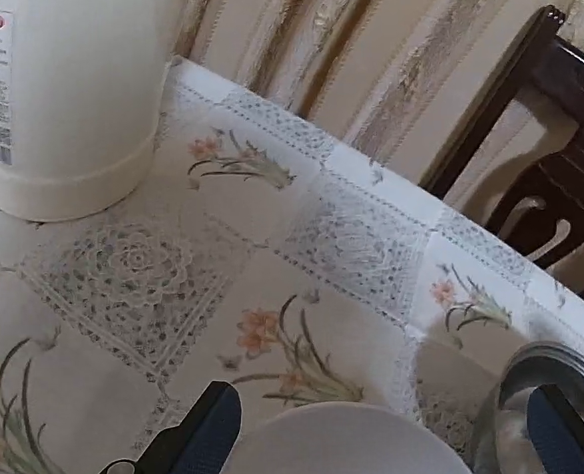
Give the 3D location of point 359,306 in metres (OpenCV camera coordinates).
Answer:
(0.040, 0.042, 0.241)

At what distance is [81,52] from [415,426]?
7.98 inches

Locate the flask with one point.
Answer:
(70, 23)

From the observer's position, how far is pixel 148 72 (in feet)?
0.611

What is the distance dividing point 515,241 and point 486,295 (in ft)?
1.218

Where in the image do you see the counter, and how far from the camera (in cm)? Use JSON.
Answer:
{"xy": [276, 236], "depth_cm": 25.5}

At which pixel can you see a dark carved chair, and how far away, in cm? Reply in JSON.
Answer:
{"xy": [583, 163], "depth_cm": 48.7}

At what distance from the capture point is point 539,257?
23.28 inches

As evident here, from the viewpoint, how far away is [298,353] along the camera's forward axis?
20.6 cm

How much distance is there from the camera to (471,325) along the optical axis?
266mm

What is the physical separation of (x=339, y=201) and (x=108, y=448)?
0.223 meters

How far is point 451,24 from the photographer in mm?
493

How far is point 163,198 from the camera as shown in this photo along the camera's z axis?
24.3 centimetres

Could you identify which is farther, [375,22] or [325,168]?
[375,22]

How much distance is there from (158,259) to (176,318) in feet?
0.118

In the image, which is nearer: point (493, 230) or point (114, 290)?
point (114, 290)

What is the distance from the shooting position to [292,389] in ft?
0.627

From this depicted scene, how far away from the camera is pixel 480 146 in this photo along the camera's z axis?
0.587 metres

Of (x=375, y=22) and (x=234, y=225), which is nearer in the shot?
(x=234, y=225)

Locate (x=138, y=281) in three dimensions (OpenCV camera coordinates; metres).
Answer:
(-0.080, 0.021, 0.201)
